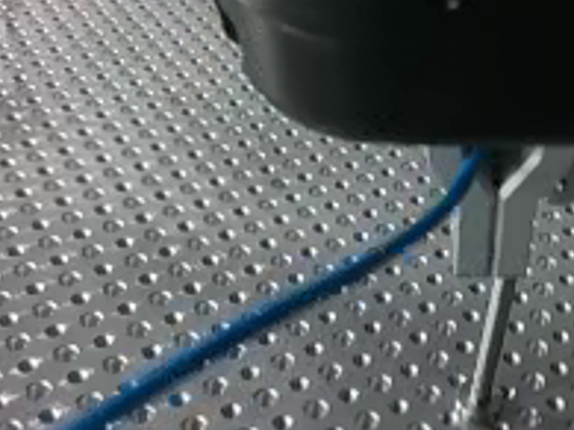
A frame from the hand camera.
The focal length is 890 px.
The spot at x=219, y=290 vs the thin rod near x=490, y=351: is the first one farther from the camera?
Yes
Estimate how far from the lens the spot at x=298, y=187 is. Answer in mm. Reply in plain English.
The estimated depth of the spot at x=298, y=187 from the camera is 464mm.
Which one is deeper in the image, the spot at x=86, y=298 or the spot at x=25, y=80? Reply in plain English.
Of the spot at x=25, y=80 and the spot at x=86, y=298, the one sitting further away is the spot at x=25, y=80.
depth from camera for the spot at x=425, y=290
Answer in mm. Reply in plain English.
The estimated depth of the spot at x=425, y=290 from the camera is 399mm.
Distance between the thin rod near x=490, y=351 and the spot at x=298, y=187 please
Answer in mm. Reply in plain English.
Measured in 3D, the distance from the thin rod near x=490, y=351 to the spot at x=298, y=187 is 169mm.
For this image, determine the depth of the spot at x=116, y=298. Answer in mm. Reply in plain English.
In this image, the depth of the spot at x=116, y=298 is roughly 391mm.
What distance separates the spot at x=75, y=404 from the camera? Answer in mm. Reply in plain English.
The spot at x=75, y=404 has a depth from the camera of 346mm.
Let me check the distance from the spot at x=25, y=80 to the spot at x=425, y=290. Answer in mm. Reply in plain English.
Measured in 3D, the distance from the spot at x=25, y=80 to the spot at x=425, y=290 is 279mm.
